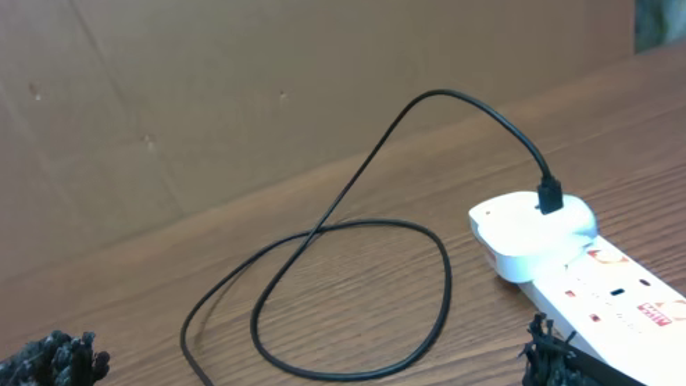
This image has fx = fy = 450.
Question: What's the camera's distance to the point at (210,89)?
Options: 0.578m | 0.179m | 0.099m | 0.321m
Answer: 0.578m

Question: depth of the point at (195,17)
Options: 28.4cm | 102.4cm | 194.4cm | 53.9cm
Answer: 53.9cm

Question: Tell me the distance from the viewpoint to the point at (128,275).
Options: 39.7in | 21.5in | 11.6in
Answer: 21.5in

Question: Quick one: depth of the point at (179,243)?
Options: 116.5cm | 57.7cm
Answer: 57.7cm

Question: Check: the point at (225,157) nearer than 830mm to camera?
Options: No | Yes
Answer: Yes

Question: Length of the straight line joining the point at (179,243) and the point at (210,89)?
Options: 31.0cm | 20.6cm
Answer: 20.6cm

